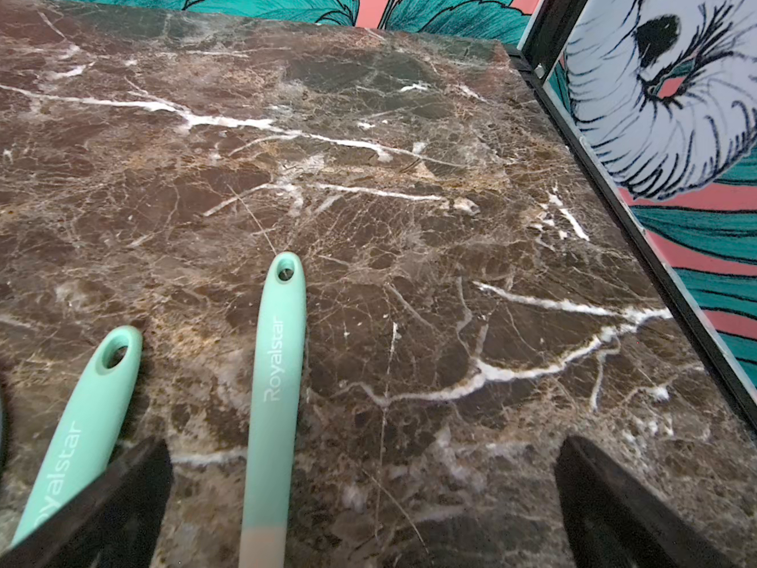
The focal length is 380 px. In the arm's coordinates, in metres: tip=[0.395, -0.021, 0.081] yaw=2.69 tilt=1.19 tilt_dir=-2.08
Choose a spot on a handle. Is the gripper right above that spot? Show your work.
Handle: at (85, 437)
Going straight down, the gripper lands at: (337, 504)
Error right in the picture ≈ -0.092 m
Error up in the picture ≈ 0.015 m
Picture right, in the arm's axes = (cos(yaw), sin(yaw)) = (cos(2.69), sin(2.69)) = (-0.900, 0.436)
Picture up, in the arm's axes = (-sin(yaw), cos(yaw)) = (-0.436, -0.900)
Move = error right × picture right + error up × picture up = -0.092 × (-0.900, 0.436) + 0.015 × (-0.436, -0.900) = (0.076, -0.054) m
New position = tip + move = (0.395, -0.021) + (0.076, -0.054) = (0.471, -0.075) m
Length of the move = √(0.076² + (-0.054)²) = 0.093 m
Lined up (within 0.02 m)? 0.093 ≥ 0.02, so no
